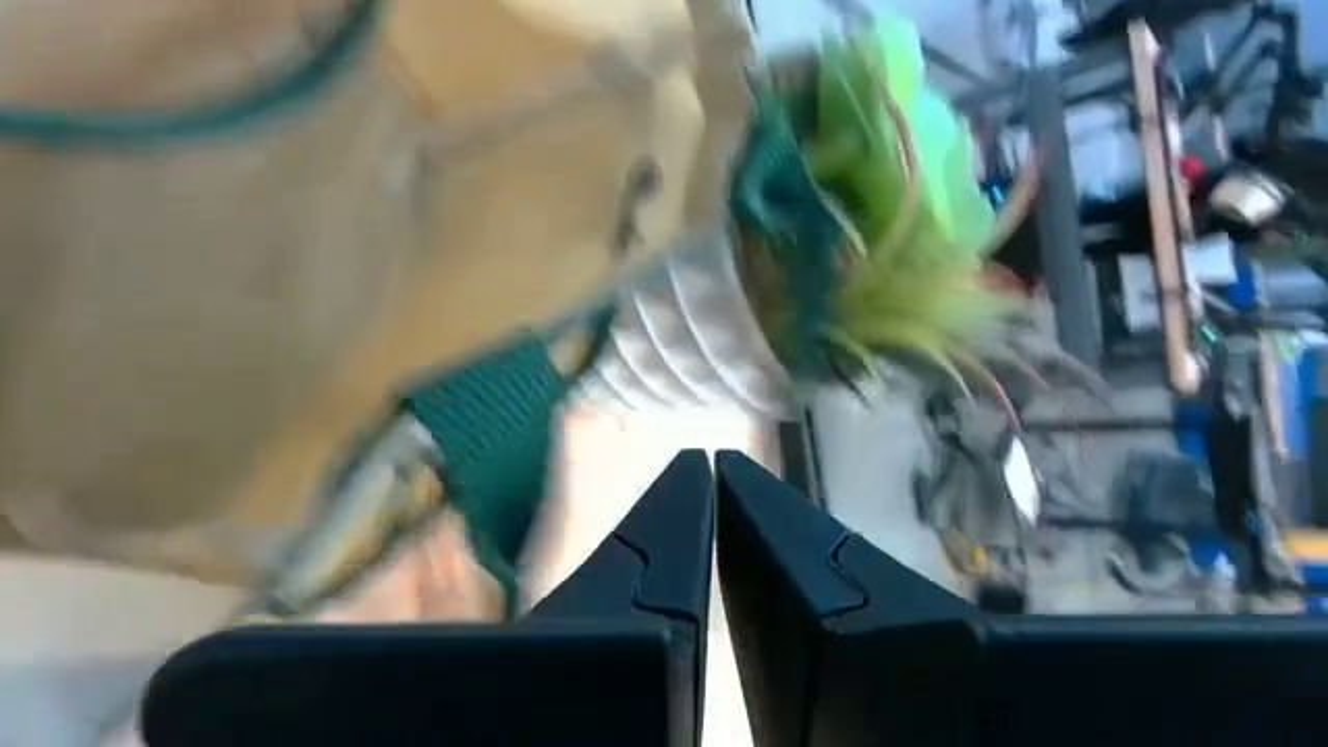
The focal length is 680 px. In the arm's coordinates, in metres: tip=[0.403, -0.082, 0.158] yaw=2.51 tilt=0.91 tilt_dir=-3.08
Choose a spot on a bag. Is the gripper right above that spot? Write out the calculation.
Bag: at (270, 229)
Going straight down, the gripper lands at: (339, 487)
Offset right in the picture ≈ -0.030 m
Offset up in the picture ≈ 0.083 m
Picture right, in the arm's axes = (cos(yaw), sin(yaw)) = (cos(2.51), sin(2.51)) = (-0.807, 0.590)
Picture up, in the arm's axes = (-sin(yaw), cos(yaw)) = (-0.590, -0.807)
Move = offset right × picture right + offset up × picture up = -0.030 × (-0.807, 0.590) + 0.083 × (-0.590, -0.807) = (-0.025, -0.085) m
Target = tip + move = (0.403, -0.082) + (-0.025, -0.085) = (0.378, -0.167) m
Length of the move = √((-0.025)² + (-0.085)²) = 0.089 m
Lined up (within 0.02 m)? 0.089 ≥ 0.02, so no
